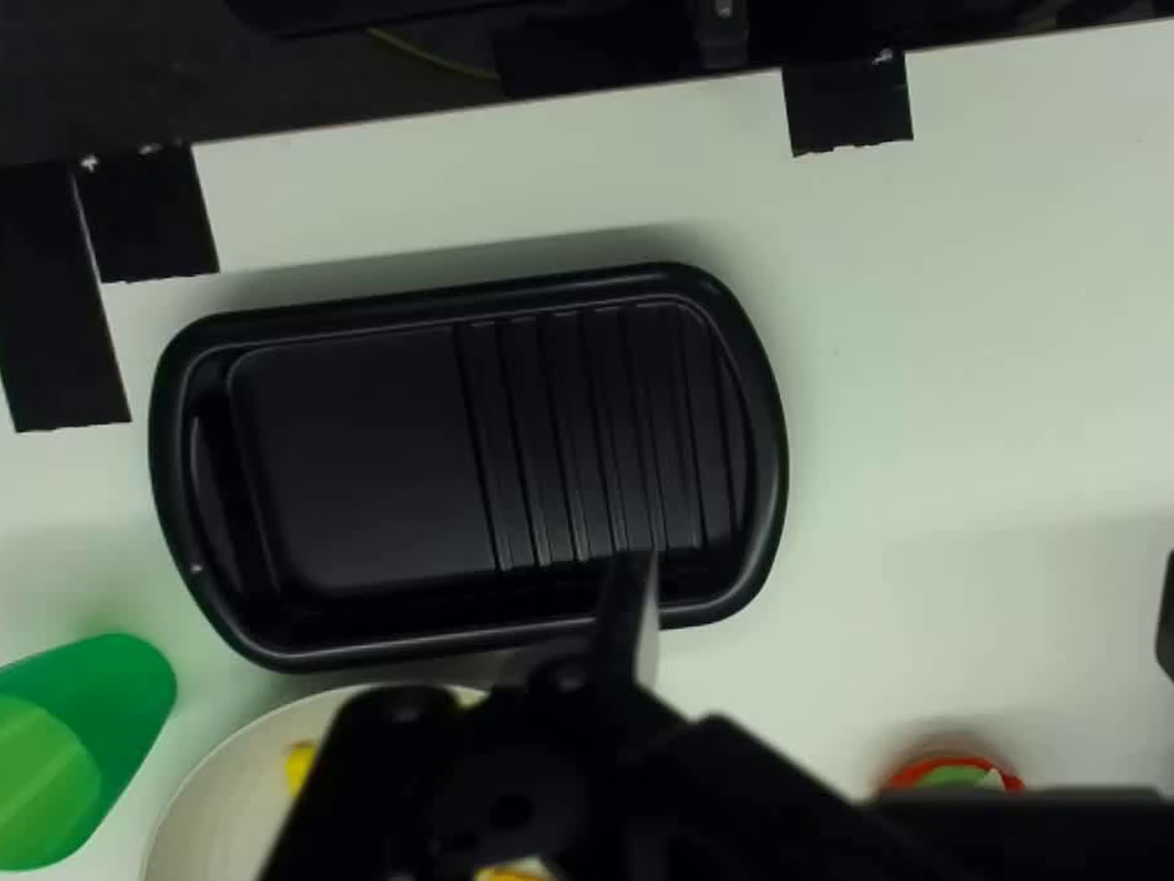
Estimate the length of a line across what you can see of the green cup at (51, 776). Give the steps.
True size ≈ 7.7 cm
Edges: (6, 667), (81, 846)
Size in pixels = √((81 - 6)² + (846 - 667)²) = 194 px
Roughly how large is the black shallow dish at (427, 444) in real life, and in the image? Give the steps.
True size ≈ 25.6 cm
Edges: (157, 505), (784, 432)
Size in pixels = √((784 - 157)² + (505 - 432)²) = 631 px
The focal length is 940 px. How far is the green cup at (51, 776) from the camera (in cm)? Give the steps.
Depth = focal length · true size / size in pixels = 940 · 7.7 / 194 = 37.3 cm
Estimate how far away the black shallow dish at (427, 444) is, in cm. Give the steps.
Depth = focal length · true size / size in pixels = 940 · 25.6 / 631 = 38.1 cm
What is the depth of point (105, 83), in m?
0.99
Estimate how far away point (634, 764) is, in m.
0.09
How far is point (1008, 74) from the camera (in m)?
0.38
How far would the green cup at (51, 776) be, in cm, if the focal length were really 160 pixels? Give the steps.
Depth = focal length · true size / size in pixels = 160 · 7.7 / 194 = 6.4 cm
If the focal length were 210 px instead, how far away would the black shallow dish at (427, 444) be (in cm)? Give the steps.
Depth = focal length · true size / size in pixels = 210 · 25.6 / 631 = 8.5 cm
